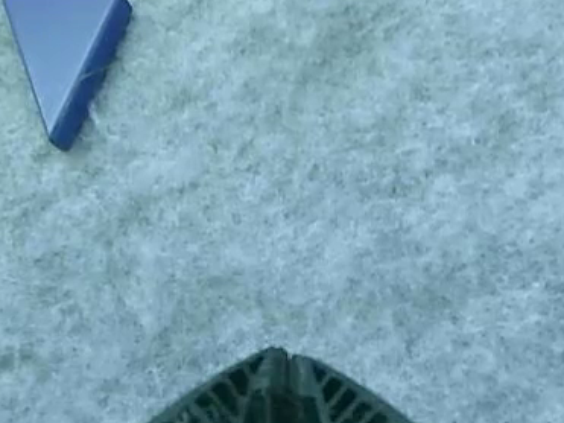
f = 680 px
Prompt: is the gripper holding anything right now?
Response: No, nothing visible in it.

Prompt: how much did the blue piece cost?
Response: Can't tell the price of the blue piece from a photo.

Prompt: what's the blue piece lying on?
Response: It's lying on a pale, fuzzy, felt-like surface.

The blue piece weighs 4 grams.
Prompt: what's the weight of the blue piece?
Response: The blue piece weighs 4 grams.

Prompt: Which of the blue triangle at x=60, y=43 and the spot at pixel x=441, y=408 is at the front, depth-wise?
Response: The spot at pixel x=441, y=408

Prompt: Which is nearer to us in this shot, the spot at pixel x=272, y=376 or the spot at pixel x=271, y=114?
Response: The spot at pixel x=272, y=376

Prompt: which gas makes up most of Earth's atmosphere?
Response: Nitrogen

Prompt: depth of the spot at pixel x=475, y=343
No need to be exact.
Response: 146 millimeters

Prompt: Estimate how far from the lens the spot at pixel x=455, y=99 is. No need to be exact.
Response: 167 millimeters

